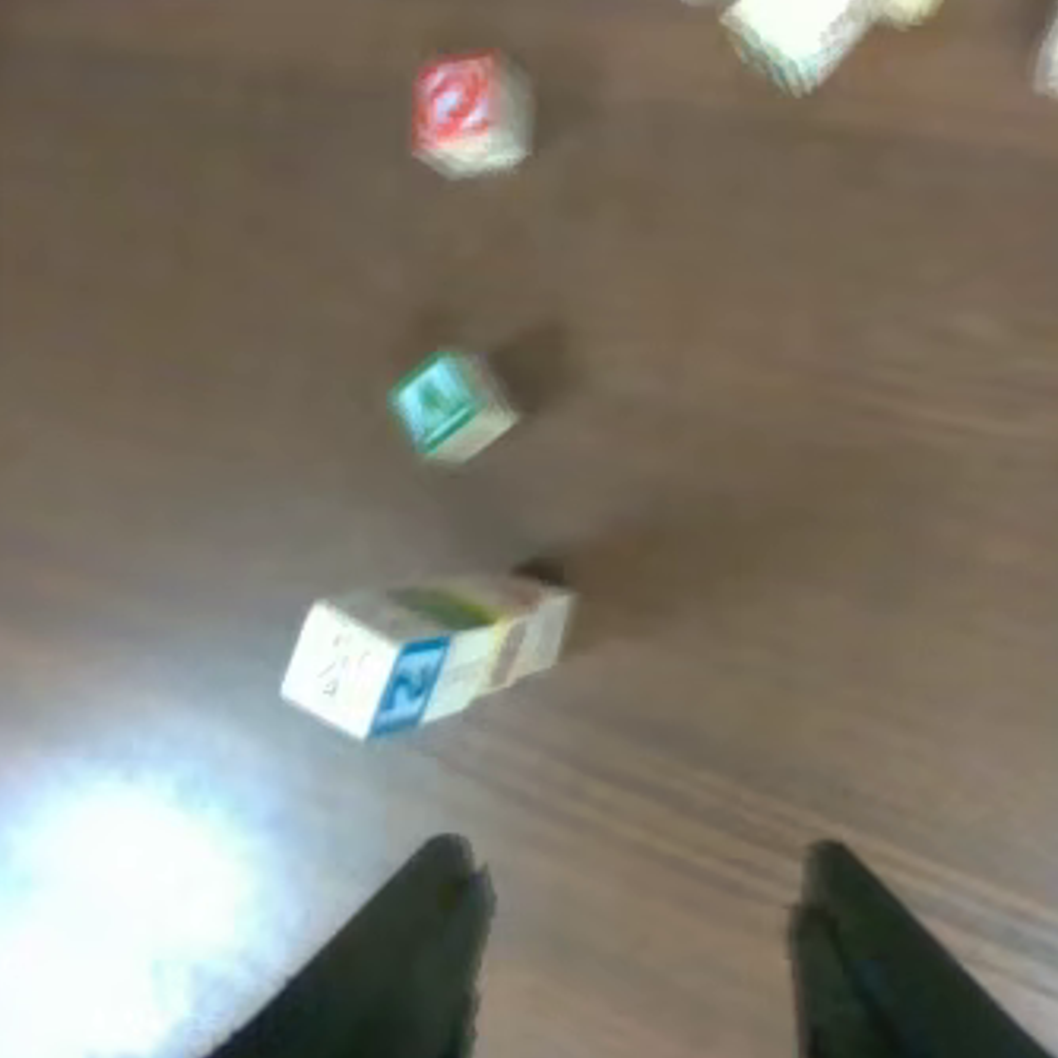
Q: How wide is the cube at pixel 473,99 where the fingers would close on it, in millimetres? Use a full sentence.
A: The cube at pixel 473,99 measures 43 millimeters across.
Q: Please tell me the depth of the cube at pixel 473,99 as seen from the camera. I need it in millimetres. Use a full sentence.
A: From the look of it, the cube at pixel 473,99 is 377 millimeters from the camera.
